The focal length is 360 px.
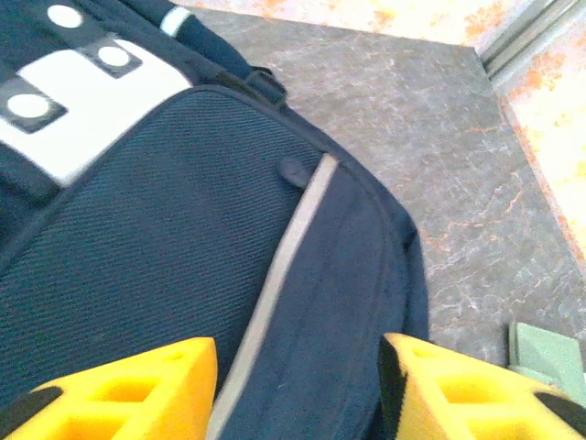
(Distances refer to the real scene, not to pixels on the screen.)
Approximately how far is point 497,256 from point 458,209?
6.1 centimetres

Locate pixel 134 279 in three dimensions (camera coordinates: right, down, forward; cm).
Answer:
(-7.0, 2.6, 16.3)

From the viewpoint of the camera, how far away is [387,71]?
420 mm

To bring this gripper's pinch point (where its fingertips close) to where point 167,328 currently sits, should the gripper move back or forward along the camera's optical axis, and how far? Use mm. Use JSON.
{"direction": "forward", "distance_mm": 69}

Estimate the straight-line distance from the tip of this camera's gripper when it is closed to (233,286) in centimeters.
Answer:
9.2

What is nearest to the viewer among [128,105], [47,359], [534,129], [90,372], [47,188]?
[90,372]

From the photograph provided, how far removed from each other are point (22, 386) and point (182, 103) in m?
0.150

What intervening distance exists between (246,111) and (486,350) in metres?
0.289

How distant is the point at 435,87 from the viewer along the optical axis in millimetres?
439

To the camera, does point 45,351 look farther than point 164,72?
No

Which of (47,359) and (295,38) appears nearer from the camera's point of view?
(47,359)

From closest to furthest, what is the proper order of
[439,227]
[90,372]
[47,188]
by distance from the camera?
1. [90,372]
2. [47,188]
3. [439,227]

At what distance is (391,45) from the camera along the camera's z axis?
17.37 inches

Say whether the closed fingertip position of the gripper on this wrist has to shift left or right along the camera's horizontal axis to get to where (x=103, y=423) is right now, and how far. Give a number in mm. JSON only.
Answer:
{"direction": "left", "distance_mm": 32}

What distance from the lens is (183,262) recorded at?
0.174m

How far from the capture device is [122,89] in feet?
0.659

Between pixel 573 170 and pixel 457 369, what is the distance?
51.9cm

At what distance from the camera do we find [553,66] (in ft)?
1.534

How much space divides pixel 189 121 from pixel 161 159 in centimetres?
2.9

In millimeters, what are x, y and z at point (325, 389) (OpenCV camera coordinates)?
(19, 84, 180)

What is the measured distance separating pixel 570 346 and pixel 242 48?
42.4 centimetres

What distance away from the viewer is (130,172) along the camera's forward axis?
175mm

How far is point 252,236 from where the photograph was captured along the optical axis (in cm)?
19.3

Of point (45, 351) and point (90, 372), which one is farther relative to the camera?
point (45, 351)

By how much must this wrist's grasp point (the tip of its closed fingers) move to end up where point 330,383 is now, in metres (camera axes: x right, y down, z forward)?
(0.020, 0.048, 0.088)

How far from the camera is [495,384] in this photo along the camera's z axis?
0.065 meters

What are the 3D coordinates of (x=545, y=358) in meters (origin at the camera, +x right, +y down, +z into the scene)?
(0.228, 0.123, 0.317)
